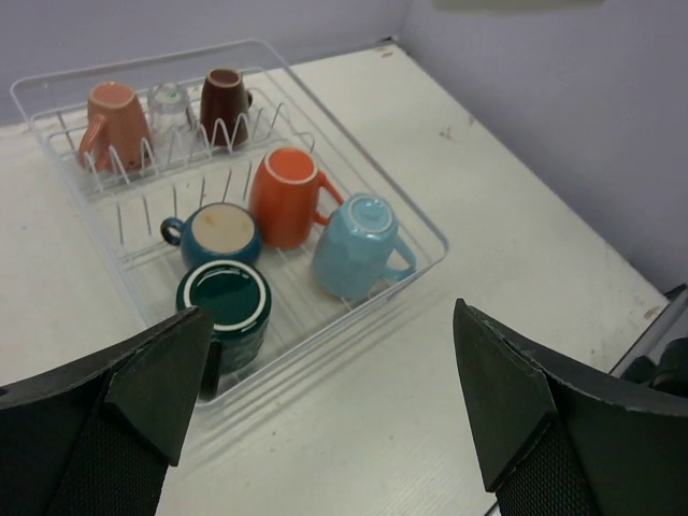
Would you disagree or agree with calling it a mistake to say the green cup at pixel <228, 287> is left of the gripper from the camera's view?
disagree

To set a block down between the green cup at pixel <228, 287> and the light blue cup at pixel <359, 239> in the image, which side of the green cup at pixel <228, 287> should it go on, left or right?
right

